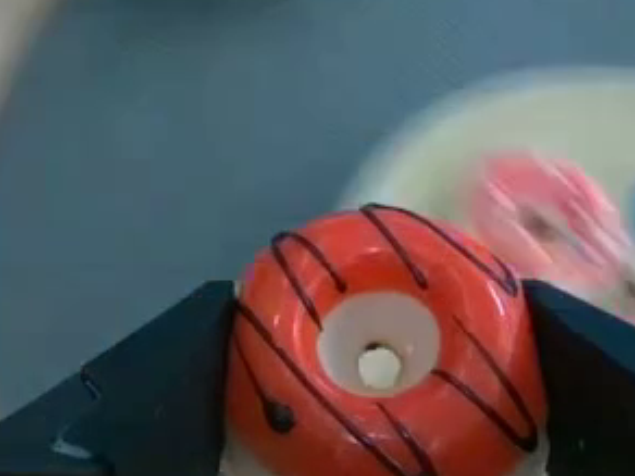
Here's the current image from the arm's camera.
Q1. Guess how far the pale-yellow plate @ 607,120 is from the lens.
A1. Roughly 23.4 centimetres from the viewpoint.

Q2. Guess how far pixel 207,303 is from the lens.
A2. Roughly 9.7 centimetres from the viewpoint.

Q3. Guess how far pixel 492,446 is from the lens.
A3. Roughly 8.8 centimetres from the viewpoint.

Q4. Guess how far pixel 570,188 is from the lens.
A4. Roughly 21.3 centimetres from the viewpoint.

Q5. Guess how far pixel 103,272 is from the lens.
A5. Roughly 20.5 centimetres from the viewpoint.

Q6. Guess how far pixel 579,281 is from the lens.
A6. Roughly 19.9 centimetres from the viewpoint.

